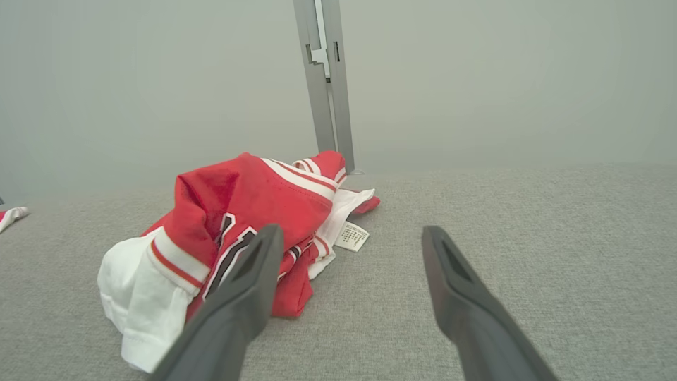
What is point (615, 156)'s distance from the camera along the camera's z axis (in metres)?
0.679

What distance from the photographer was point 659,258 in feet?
0.848

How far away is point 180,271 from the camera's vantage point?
0.656ft

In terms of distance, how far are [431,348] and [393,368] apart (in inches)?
1.10

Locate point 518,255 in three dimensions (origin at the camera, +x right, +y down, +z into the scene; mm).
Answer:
(145, 52, 276)

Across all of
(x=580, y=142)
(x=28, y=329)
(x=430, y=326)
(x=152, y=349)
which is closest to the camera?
(x=152, y=349)

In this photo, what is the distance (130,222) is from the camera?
0.395 meters

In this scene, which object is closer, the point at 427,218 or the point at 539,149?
the point at 427,218

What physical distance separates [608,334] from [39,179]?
118.3cm

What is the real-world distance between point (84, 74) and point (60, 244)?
541mm

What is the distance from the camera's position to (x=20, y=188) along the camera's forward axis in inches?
36.33

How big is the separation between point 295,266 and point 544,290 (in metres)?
0.178

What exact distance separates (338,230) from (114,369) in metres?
0.190

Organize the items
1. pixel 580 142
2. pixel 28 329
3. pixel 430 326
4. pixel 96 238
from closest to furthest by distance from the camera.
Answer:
pixel 430 326 → pixel 28 329 → pixel 96 238 → pixel 580 142

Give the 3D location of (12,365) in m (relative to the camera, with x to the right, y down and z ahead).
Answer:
(-0.234, 0.125, 0.235)

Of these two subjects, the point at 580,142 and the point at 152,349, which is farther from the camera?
the point at 580,142

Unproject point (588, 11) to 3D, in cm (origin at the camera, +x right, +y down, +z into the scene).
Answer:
(41.5, -29.7, 57.6)

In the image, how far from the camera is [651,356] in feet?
0.623

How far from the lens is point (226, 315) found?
0.240 feet

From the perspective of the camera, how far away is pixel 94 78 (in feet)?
2.450

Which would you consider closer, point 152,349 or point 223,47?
point 152,349

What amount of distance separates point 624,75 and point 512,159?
0.231m

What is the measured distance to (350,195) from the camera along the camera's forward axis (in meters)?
0.347
